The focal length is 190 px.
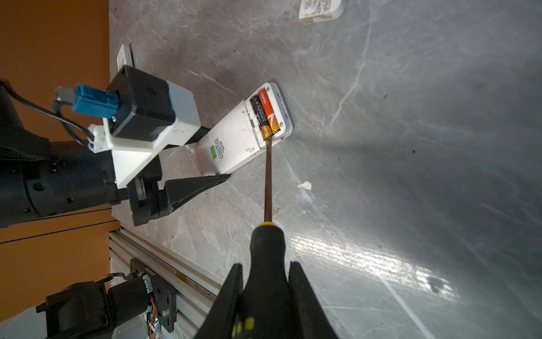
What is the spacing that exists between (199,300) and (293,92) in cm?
30.3

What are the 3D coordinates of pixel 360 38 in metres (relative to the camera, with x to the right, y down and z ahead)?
(0.073, -0.090, 0.145)

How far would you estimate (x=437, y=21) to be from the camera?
11.8 cm

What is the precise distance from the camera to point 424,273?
4.85 inches

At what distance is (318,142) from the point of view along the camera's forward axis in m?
0.167

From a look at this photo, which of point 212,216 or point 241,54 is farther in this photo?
point 212,216

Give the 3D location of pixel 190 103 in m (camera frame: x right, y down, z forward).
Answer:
(-0.053, -0.040, 0.136)

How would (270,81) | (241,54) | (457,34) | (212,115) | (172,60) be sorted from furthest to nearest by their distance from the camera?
(172,60), (212,115), (241,54), (270,81), (457,34)

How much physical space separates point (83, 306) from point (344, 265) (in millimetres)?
393

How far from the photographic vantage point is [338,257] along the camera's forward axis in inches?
6.18

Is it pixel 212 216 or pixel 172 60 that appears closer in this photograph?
pixel 212 216

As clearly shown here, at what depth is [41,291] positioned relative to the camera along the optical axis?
48.6 cm

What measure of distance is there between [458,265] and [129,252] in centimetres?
59.7

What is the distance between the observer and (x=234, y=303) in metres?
0.069

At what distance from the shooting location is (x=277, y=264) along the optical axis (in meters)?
0.081

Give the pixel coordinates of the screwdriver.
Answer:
[267,182]

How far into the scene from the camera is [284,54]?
188 mm

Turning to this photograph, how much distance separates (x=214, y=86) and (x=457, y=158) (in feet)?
0.820
